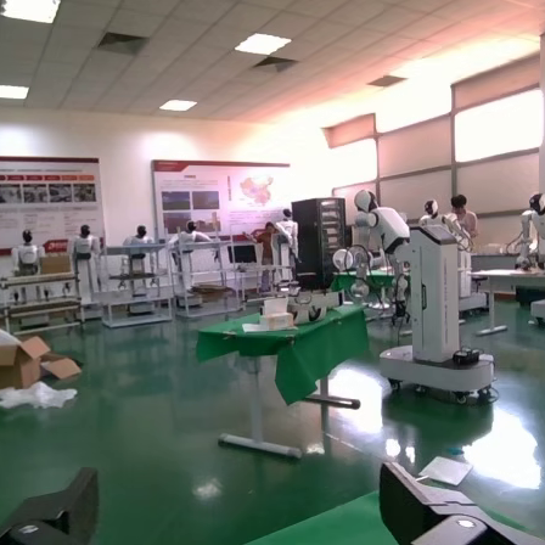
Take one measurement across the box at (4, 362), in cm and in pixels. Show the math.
True size ≈ 36.7 cm
Opposite edges: (2, 346), (7, 387)
Size in the image = √((7 − 2)² + (387 − 346)²) = 41 px
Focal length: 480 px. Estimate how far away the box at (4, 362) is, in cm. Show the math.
Depth = focal length × true size / size in the image = 480 × 36.7 / 41 = 429.7 cm
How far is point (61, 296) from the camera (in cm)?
740.4
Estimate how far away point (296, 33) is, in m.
5.98
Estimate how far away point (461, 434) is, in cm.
273.1
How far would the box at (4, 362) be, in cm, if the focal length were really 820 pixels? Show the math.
Depth = focal length × true size / size in the image = 820 × 36.7 / 41 = 734.0 cm
